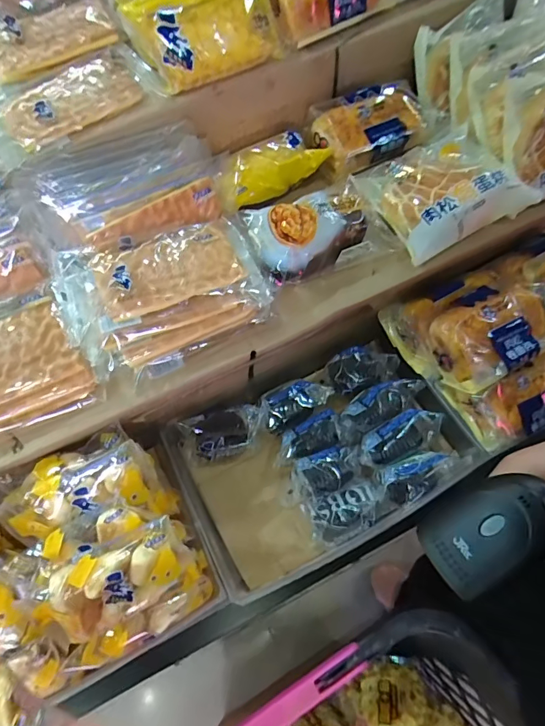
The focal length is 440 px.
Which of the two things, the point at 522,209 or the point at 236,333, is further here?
the point at 522,209

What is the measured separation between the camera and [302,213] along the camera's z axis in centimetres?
40.2

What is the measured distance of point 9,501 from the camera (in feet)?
1.264

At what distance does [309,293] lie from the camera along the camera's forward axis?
1.440 ft

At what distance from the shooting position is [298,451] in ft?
1.612

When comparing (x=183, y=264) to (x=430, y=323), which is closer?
(x=183, y=264)

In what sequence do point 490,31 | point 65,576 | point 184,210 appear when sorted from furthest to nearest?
1. point 490,31
2. point 184,210
3. point 65,576

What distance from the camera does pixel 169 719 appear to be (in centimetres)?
127.8

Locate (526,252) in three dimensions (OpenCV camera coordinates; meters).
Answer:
(0.297, -0.129, 0.517)

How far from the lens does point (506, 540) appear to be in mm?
282

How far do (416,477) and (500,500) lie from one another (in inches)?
6.64

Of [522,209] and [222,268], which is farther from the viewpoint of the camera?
[522,209]

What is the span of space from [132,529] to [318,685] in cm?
24.0

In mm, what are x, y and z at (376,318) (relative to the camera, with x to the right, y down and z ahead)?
(124, -53, 529)

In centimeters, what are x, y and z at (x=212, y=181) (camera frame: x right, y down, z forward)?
(-5.7, -17.1, 41.8)

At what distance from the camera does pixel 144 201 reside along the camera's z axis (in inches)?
16.16

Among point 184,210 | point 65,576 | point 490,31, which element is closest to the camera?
point 65,576

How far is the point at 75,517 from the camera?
0.388 metres

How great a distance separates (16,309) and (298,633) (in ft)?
4.008

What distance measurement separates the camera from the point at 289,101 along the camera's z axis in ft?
1.598

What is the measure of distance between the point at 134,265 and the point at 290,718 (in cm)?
44.1

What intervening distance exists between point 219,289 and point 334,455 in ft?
0.762

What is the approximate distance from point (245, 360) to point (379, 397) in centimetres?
16.6
